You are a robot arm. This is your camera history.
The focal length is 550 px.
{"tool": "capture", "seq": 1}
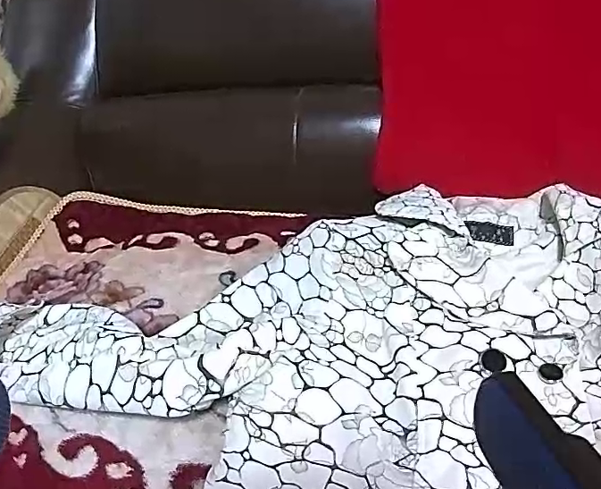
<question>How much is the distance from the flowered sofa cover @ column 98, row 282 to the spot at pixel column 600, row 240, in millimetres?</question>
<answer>Best guess: 556 millimeters.</answer>
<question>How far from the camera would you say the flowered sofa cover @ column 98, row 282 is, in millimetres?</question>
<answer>It's roughly 616 millimeters from the lens.</answer>
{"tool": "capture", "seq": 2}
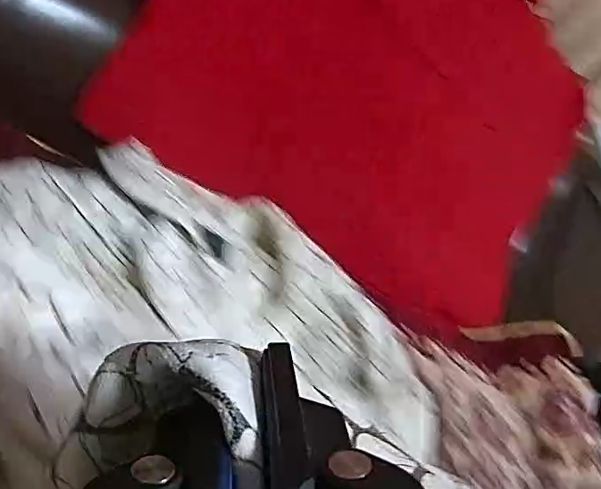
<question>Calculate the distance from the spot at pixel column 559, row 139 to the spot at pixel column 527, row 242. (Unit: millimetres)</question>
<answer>Estimated: 288 millimeters.</answer>
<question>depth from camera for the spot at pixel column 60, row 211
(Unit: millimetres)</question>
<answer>About 329 millimeters from the camera.</answer>
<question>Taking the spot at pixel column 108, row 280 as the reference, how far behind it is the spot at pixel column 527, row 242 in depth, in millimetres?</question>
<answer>882 millimeters behind.</answer>
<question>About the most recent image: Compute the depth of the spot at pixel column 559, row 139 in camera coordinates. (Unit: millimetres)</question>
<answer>It's about 1013 millimeters away.</answer>
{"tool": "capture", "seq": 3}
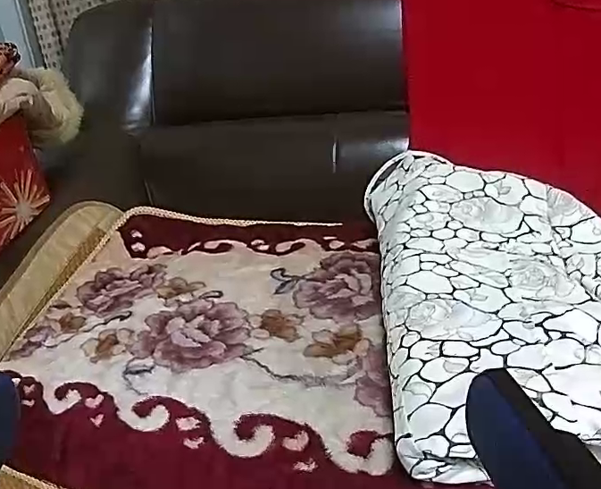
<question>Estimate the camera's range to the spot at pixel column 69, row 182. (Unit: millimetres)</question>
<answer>Close to 872 millimeters.</answer>
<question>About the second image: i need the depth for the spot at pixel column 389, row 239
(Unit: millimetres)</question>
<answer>The spot at pixel column 389, row 239 sits about 797 millimeters away.</answer>
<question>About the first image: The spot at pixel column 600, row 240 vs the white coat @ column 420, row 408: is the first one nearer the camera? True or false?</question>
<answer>false</answer>
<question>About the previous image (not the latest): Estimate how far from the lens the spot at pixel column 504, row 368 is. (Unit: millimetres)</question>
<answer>It's about 993 millimeters away.</answer>
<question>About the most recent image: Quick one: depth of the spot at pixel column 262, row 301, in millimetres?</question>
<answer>The depth is 643 millimeters.</answer>
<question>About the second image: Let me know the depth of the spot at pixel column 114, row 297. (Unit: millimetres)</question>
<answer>328 millimeters from the camera.</answer>
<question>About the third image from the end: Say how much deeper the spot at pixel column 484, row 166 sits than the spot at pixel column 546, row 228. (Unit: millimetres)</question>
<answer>Looks like 93 millimeters.</answer>
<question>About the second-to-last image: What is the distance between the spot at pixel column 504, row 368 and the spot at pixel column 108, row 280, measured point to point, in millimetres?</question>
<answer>roughly 864 millimeters</answer>
